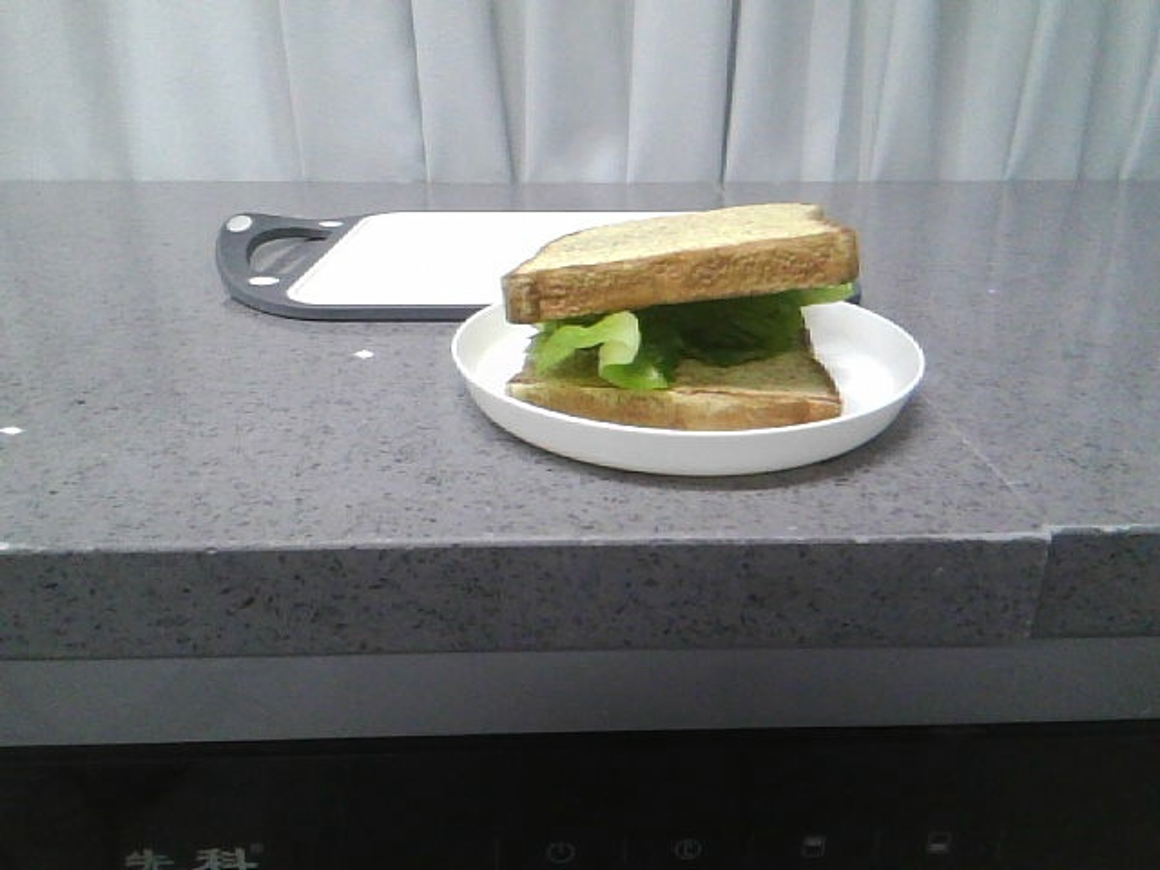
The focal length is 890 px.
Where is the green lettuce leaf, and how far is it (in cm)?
(773, 330), 34.0 cm
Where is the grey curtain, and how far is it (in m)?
(93, 91), 0.816 m
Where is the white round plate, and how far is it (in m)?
(870, 356), 0.376 m
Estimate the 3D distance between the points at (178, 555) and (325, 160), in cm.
65.4
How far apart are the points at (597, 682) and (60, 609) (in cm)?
16.9
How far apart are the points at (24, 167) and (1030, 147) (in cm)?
94.6
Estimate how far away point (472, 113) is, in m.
0.813
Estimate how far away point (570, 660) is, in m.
0.302
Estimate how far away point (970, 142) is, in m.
0.867
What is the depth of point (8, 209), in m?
0.849
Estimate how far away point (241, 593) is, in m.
0.265
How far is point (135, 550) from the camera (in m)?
0.259
